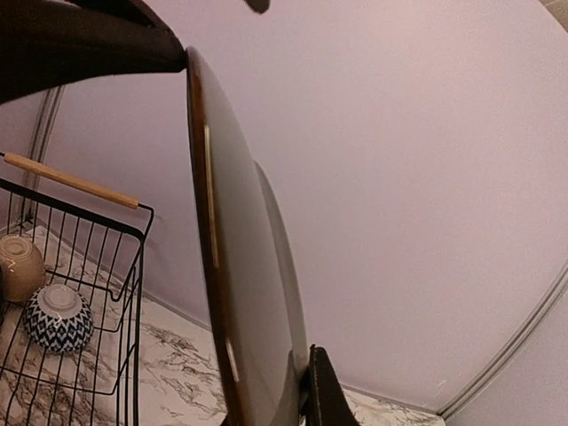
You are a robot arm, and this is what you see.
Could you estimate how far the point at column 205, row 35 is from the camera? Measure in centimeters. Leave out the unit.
44.6
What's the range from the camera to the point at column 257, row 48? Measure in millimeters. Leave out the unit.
448
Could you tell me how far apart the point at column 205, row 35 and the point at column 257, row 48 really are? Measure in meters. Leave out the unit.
0.094
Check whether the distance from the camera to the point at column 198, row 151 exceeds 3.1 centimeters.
Yep
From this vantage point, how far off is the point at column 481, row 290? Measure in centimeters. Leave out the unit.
53.8
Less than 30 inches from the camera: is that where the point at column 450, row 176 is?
Yep
